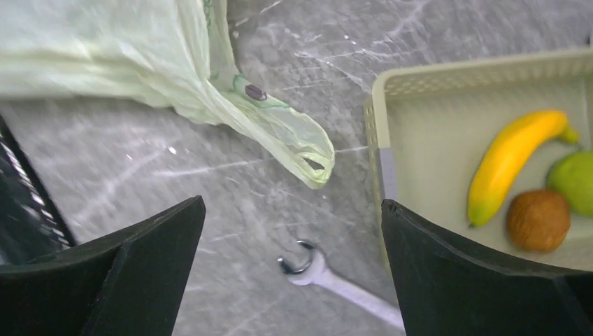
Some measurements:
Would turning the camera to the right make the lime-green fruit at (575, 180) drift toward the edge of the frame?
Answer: No
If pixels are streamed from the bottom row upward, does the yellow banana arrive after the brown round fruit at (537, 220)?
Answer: Yes
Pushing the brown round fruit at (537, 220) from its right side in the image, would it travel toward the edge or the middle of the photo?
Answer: The middle
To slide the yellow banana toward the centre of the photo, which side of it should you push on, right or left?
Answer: Right
